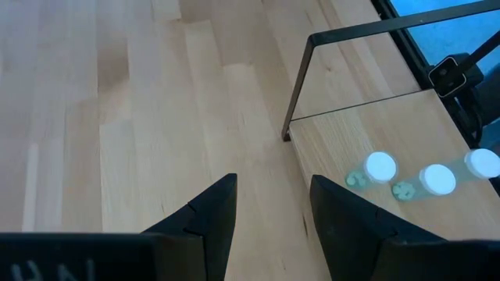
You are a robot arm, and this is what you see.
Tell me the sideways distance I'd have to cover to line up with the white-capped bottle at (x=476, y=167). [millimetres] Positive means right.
191

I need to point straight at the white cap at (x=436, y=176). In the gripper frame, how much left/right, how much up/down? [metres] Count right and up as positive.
(0.151, -0.047)

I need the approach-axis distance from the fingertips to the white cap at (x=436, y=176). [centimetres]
10.1

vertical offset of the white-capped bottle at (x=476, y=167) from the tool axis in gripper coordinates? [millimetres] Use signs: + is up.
-42

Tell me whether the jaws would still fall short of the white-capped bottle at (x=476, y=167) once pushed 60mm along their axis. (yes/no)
yes

